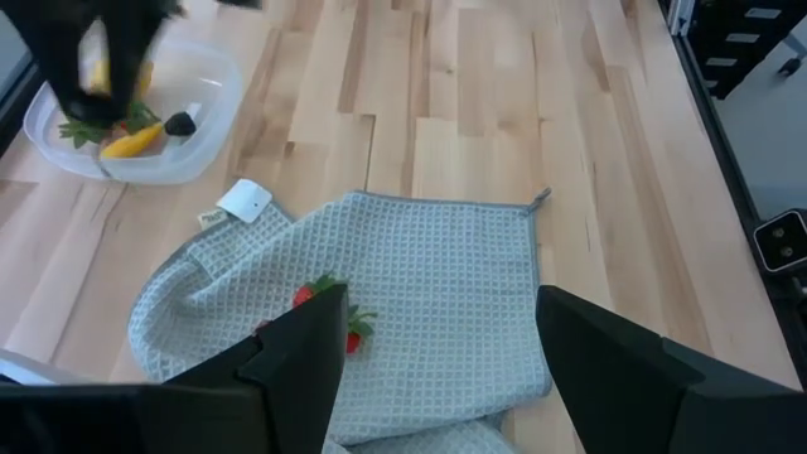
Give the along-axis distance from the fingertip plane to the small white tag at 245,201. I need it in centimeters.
Close to 26.2 centimeters.

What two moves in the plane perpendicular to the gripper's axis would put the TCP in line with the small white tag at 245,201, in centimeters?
You'd move 15.9 centimeters to the left and 4.6 centimeters down.

